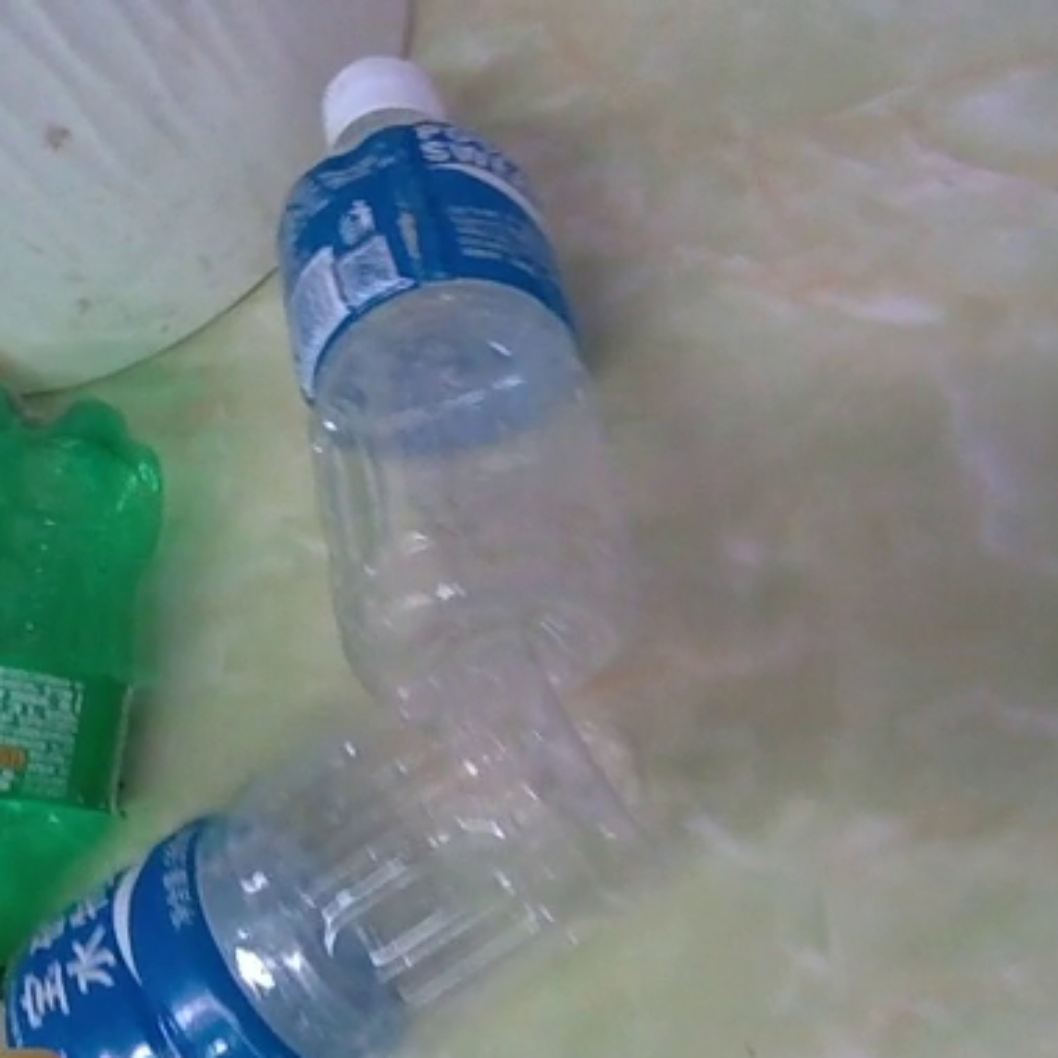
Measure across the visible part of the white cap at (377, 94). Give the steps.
Actual span ≈ 2.8 cm
Edges: (324, 107), (432, 81)
Span in the image = √((432 − 324)² + (107 − 81)²) = 111 px
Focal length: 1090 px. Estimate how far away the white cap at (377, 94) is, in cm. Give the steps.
Distance = focal length × actual span ÷ span in the image = 1090 × 2.8 ÷ 111 = 27.5 cm
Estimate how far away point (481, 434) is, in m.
0.208
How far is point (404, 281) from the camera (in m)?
0.219
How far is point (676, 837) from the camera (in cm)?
23.3
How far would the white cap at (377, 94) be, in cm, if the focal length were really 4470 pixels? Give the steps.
Distance = focal length × actual span ÷ span in the image = 4470 × 2.8 ÷ 111 = 112.8 cm
